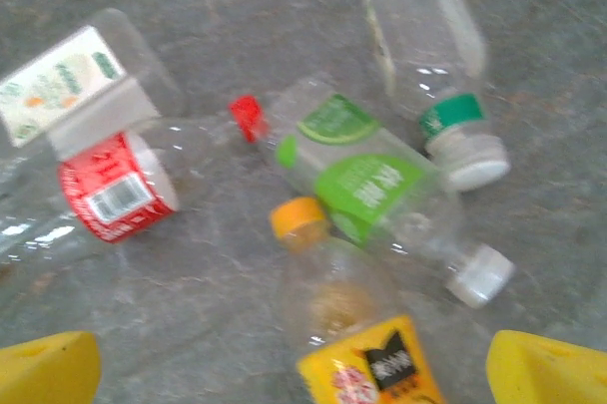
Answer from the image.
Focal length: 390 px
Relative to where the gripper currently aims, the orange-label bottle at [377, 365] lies 0.037 m right and 0.067 m down.
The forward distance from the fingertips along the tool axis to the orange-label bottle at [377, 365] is 0.053 m.
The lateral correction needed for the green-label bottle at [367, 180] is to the right.
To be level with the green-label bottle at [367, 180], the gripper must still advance 0.123 m.
